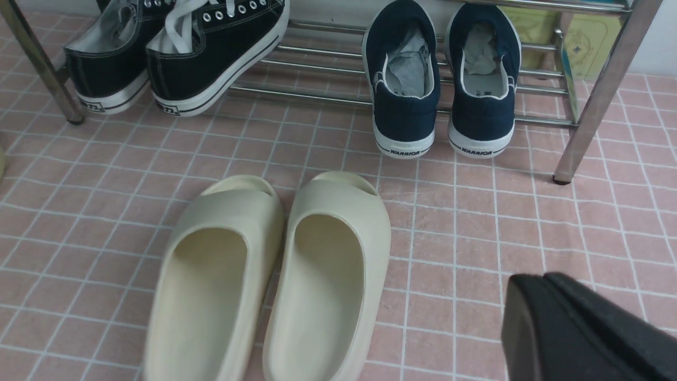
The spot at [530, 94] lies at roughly 701 mm from the camera.
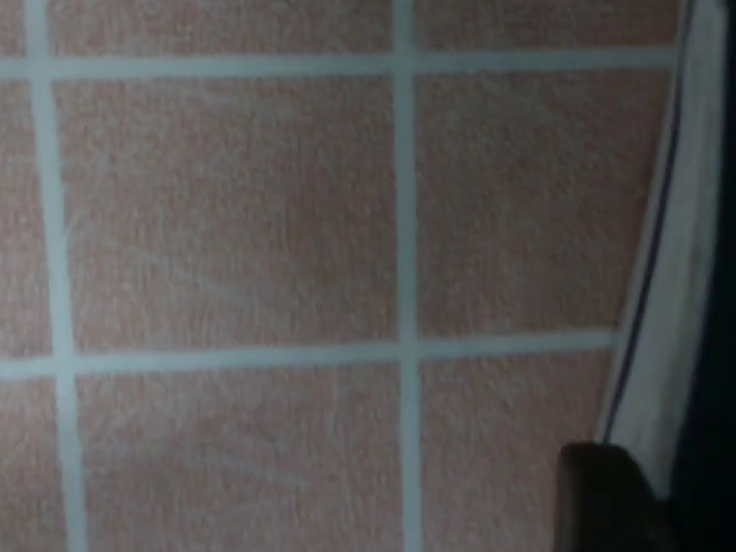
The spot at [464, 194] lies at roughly 159 mm from the camera.
